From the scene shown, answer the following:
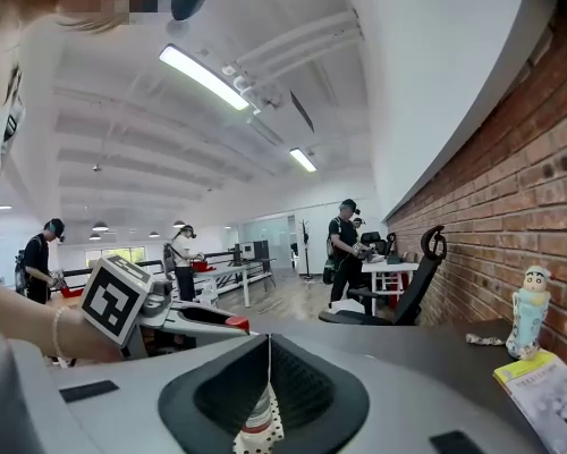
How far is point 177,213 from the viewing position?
17.708 feet

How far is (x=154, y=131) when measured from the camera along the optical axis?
2.746 metres

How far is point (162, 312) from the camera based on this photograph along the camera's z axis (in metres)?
0.146

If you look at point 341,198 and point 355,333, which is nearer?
point 355,333

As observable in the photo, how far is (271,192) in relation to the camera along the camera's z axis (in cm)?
573.0

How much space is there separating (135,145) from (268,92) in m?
2.870

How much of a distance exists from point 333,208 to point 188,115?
407.8 cm

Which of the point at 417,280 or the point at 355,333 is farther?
the point at 417,280

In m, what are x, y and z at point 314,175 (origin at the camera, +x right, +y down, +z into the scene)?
(0.947, -1.571, 5.156)

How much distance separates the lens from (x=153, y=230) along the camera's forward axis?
4.801m

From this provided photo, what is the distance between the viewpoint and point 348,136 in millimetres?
3375

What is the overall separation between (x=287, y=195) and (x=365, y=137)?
9.281 feet

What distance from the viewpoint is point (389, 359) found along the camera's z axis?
33.4cm

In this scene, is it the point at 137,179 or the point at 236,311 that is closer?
the point at 236,311

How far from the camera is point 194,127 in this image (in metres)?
2.899

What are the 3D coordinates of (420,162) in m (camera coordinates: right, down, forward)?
(0.851, -0.419, 0.912)

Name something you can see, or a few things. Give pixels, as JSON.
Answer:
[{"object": "bottle", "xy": [259, 417]}]

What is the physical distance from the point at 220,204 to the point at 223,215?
414 millimetres
